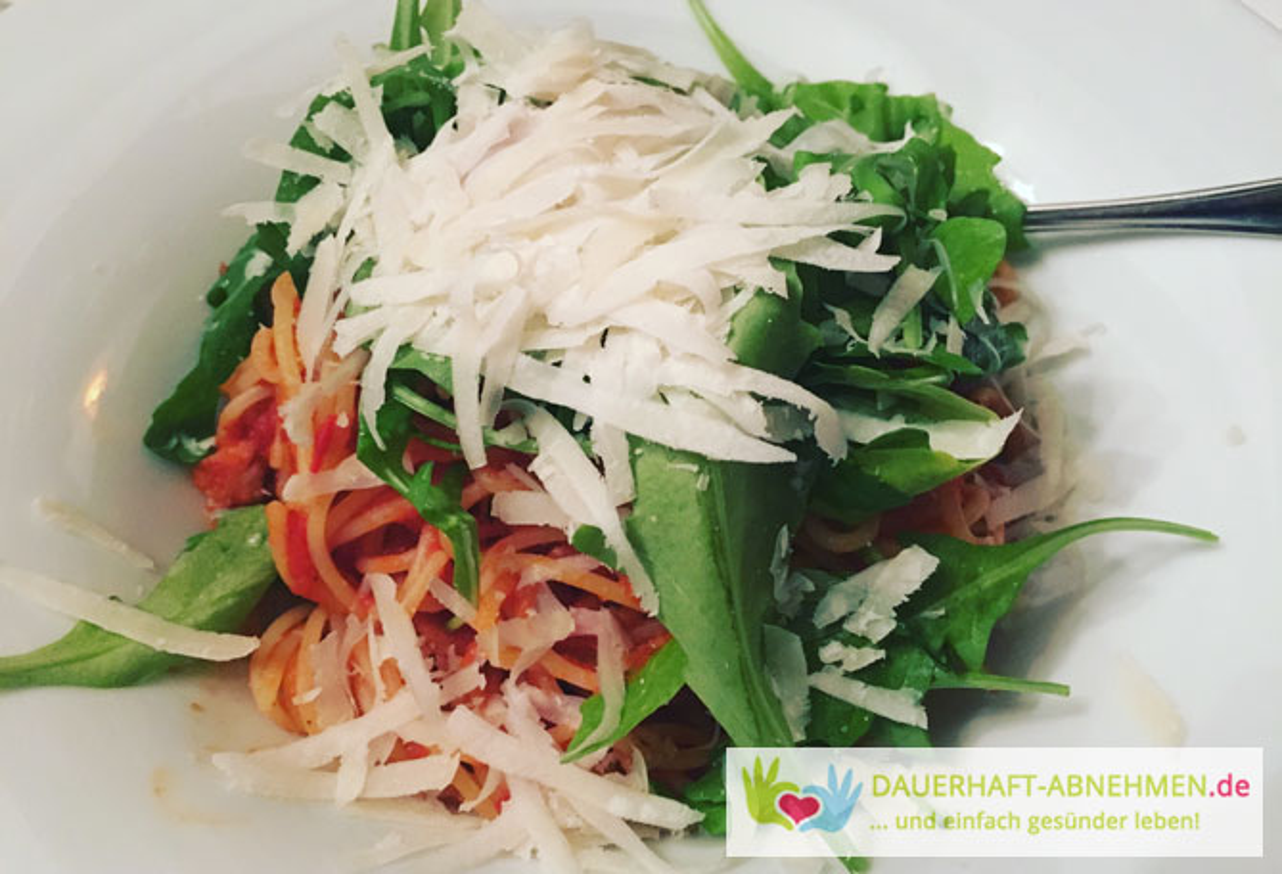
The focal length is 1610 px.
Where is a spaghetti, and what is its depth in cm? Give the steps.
Position in the image: (397, 547)
Endpoints: (221, 413), (704, 761)
Size in pixels = √((704 − 221)² + (761 − 413)²) = 595 px
Physical size ≈ 9.1 cm
Depth = focal length × physical size ÷ size in pixels = 1610 × 9.1 ÷ 595 = 24.6 cm
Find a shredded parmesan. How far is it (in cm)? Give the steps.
Position in the image: (568, 240)
Endpoints: (228, 211), (884, 269)
Size in pixels = √((884 − 228)² + (269 − 211)²) = 659 px
Physical size ≈ 9.4 cm
Depth = focal length × physical size ÷ size in pixels = 1610 × 9.4 ÷ 659 = 23.0 cm
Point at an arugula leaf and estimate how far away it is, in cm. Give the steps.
Position in the image: (727, 537)
Endpoints: (727, 733), (784, 265)
Size in pixels = √((784 − 727)² + (733 − 265)²) = 471 px
Physical size ≈ 6.4 cm
Depth = focal length × physical size ÷ size in pixels = 1610 × 6.4 ÷ 471 = 21.9 cm
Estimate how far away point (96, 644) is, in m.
0.226
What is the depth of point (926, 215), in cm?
25.9
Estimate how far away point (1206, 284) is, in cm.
25.0
